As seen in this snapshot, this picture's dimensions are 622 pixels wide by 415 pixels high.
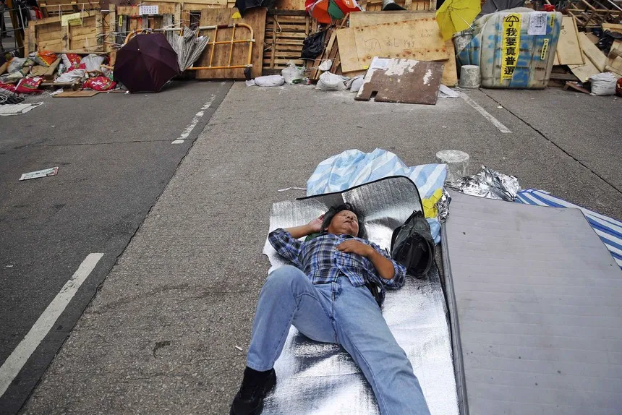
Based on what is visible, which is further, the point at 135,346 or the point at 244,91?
the point at 244,91

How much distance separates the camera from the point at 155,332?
276 centimetres

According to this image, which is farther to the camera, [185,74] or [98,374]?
[185,74]

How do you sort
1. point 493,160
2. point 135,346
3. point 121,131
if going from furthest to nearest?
point 121,131
point 493,160
point 135,346

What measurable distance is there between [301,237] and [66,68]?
9.74 m

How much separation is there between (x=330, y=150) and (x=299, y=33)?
19.9 feet

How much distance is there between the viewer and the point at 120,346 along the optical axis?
267cm

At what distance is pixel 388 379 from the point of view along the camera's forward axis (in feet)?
6.90

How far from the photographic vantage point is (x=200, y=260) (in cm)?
346

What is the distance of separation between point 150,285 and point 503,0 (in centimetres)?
1929

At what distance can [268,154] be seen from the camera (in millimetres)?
5526

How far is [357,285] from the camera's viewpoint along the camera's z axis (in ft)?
8.34

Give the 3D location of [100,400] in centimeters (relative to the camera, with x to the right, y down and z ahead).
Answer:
(-105, 96, 233)

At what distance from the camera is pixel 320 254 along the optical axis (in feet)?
8.82

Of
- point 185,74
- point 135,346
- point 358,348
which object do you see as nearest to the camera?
point 358,348

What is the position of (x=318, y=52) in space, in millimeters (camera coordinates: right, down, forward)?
(173, -3439, 9962)

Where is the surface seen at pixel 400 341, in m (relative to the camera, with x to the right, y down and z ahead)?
(0.50, 0.75, 2.54)

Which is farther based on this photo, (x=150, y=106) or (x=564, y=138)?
(x=150, y=106)

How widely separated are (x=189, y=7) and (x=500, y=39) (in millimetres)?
7150

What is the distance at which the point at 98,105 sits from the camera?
840 cm

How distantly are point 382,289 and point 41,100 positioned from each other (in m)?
8.94

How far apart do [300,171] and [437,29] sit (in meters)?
5.61

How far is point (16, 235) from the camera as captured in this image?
4006 millimetres
